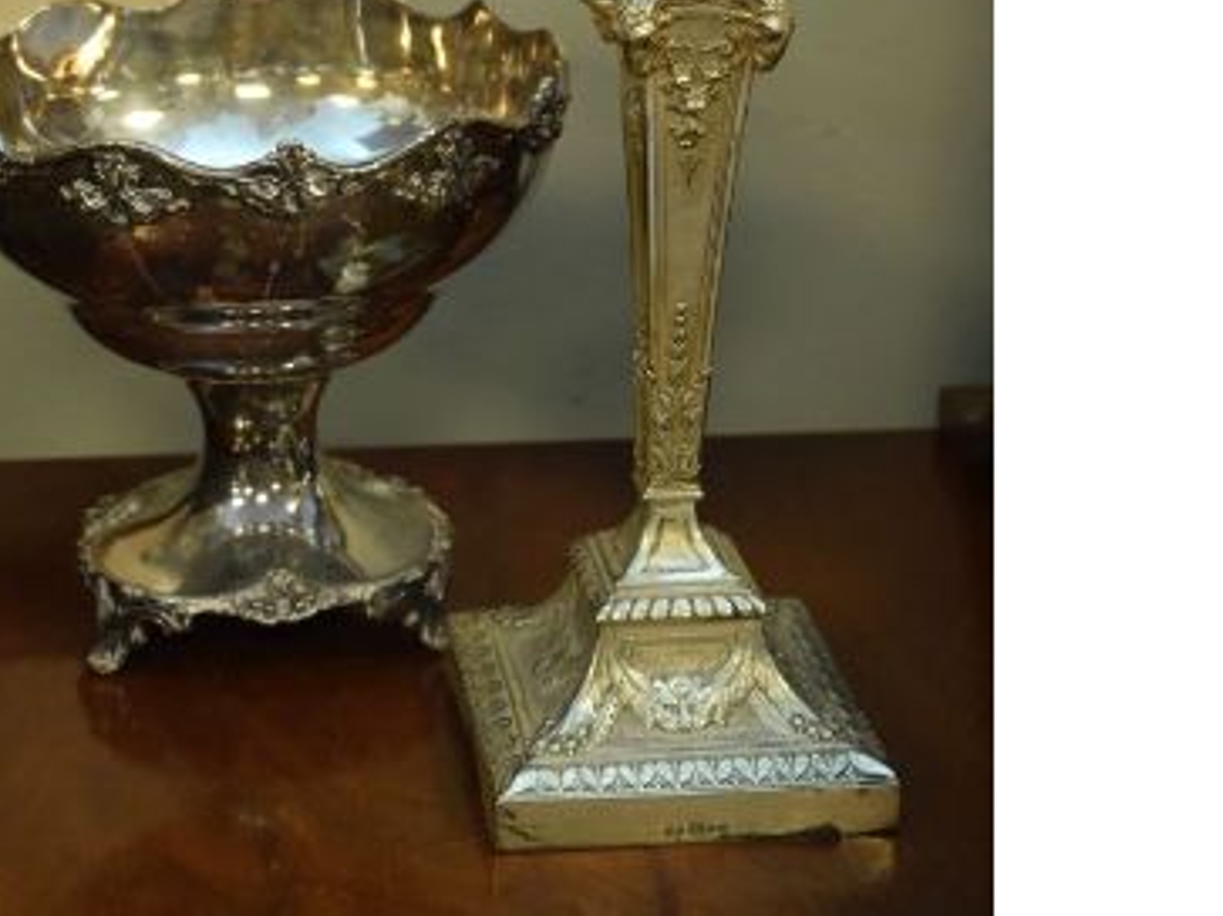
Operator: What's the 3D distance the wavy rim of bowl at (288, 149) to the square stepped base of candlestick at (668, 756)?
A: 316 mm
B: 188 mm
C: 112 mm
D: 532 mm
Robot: B
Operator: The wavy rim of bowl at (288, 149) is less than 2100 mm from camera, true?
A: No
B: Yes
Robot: B
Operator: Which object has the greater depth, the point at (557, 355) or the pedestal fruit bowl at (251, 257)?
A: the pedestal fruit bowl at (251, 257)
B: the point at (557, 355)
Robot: B
